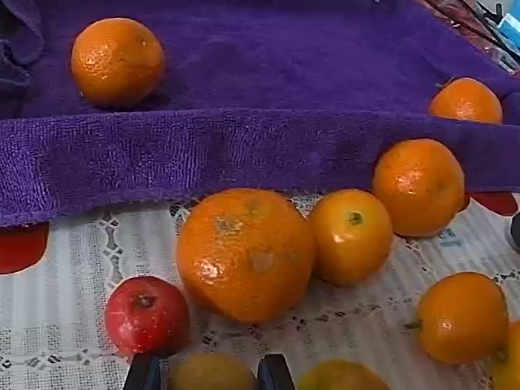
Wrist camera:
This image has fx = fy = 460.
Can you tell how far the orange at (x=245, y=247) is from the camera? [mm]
126 mm.

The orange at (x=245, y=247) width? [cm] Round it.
4 cm.

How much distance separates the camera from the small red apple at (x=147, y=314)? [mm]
121 mm.

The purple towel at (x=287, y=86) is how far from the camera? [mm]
240 mm.

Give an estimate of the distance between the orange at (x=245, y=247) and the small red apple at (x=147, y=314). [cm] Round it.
3 cm.

